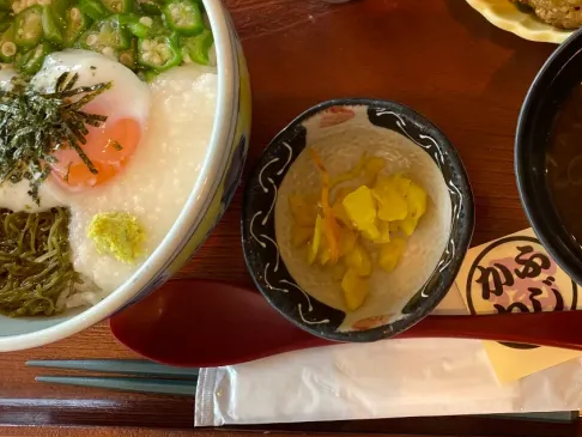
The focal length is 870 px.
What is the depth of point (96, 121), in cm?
32.9
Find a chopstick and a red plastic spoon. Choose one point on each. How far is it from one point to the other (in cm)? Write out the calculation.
Chopstick: at (174, 378), depth ≈ 33.8 cm
Red plastic spoon: at (267, 333), depth ≈ 33.3 cm
Offset across the image ≈ 4.2 cm
Depth offset = 33.8 - 33.3 = 0.5 cm
Distance = √(offset across the image² + depth offset²) = √(4.2² + 0.5²) = 4.2 cm
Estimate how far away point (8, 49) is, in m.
0.350
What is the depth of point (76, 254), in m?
0.329
